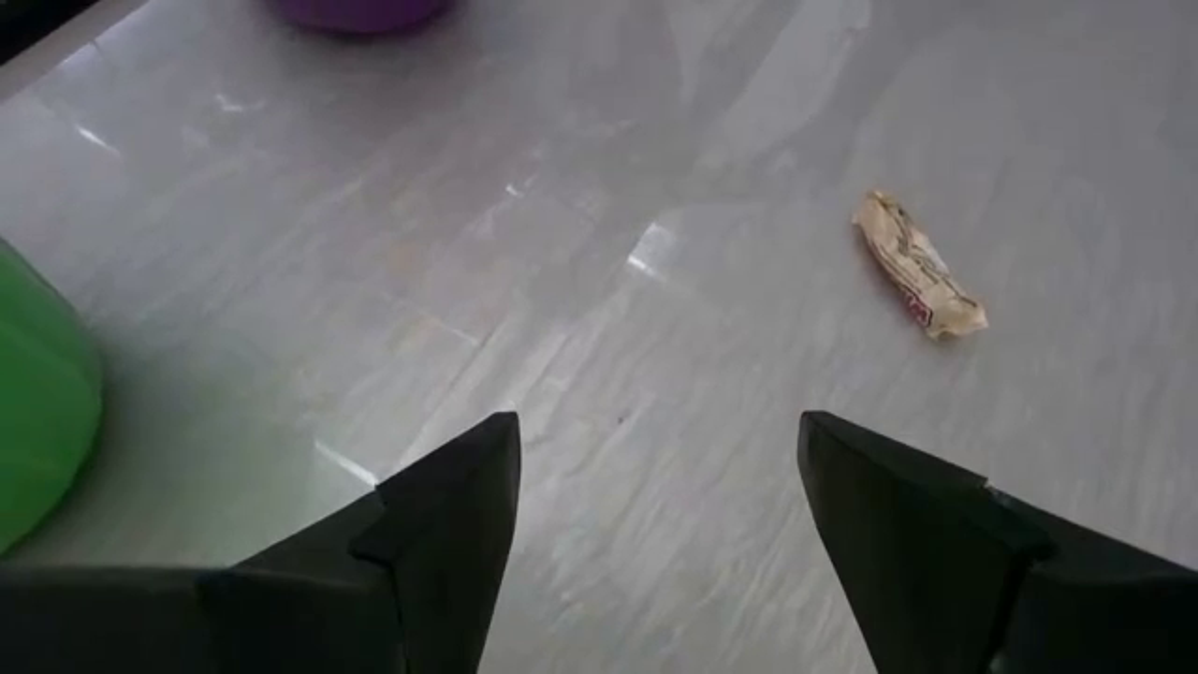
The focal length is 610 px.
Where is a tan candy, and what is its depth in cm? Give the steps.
Pixel: (949, 315)
Edge pixels: (862, 204), (966, 334)
Span in pixels = √((966 − 862)² + (334 − 204)²) = 166 px
Physical span ≈ 7.6 cm
Distance from the camera = focal length × physical span ÷ span in pixels = 610 × 7.6 ÷ 166 = 27.9 cm
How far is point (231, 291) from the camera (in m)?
0.241
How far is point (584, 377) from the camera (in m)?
0.250
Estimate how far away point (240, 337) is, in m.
0.235
